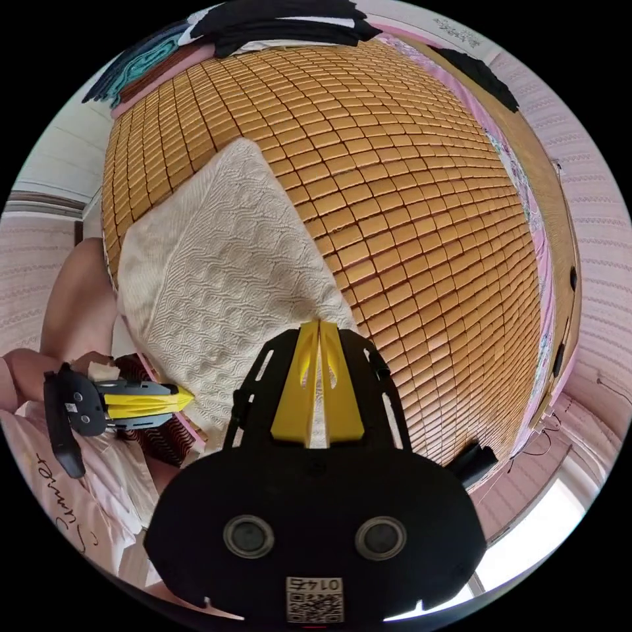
Camera-to-spot at pixel x=374, y=188 range, in mm?
Answer: 170mm.
Can you tell how far the spot at pixel x=193, y=359 is from the camera, in mm?
Answer: 184mm.
Checking: how far is the spot at pixel x=216, y=321 from my camera right now, in mm?
Answer: 178mm.
Camera distance of the spot at pixel x=426, y=236, in mm?
Answer: 189mm.
